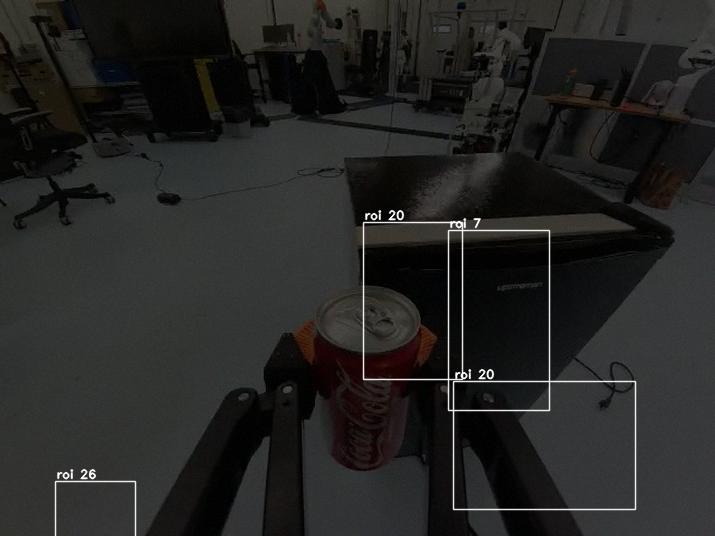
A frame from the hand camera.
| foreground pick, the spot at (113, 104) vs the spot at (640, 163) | The spot at (640, 163). |
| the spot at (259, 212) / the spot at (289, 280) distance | 0.92 metres. |
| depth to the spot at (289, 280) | 1.47 metres. |
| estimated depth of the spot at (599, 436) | 0.94 metres. |
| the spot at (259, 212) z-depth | 2.09 metres. |
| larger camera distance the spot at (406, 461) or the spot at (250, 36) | The spot at (250, 36). |
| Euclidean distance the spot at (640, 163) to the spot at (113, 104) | 7.03 metres. |
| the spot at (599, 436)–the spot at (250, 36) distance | 7.92 metres. |
